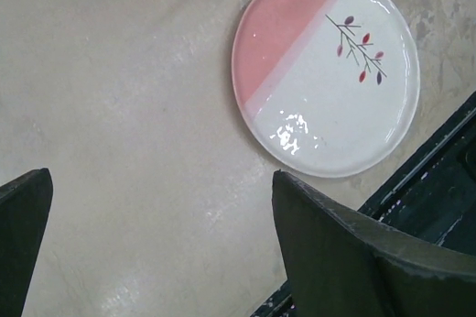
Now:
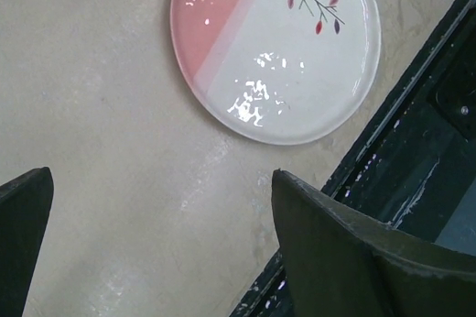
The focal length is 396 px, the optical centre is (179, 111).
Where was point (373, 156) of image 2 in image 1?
[397, 201]
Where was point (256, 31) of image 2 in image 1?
[305, 72]
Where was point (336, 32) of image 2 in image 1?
[377, 83]
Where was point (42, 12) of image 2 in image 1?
[126, 29]
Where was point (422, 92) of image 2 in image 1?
[453, 151]
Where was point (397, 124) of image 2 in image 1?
[425, 176]
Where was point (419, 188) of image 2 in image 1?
[439, 240]
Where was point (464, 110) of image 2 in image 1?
out of view
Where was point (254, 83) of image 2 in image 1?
[296, 117]
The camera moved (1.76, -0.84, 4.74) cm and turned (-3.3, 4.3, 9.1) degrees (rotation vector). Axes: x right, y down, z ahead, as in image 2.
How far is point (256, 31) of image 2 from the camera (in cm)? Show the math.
In image 1: (305, 72)
Lens distortion: small
Without the rotation = (305, 72) rotated by (3.3, -4.3, -9.1) degrees = (265, 33)
Shift in x = 265 - 256 = 9 px, too small to triangulate
Depth ≈ 34.8 cm
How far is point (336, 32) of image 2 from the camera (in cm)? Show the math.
In image 1: (377, 83)
Lens distortion: small
Without the rotation = (377, 83) rotated by (3.3, -4.3, -9.1) degrees = (334, 33)
Shift in x = 334 - 336 = -2 px, too small to triangulate
Depth ≈ 37.2 cm
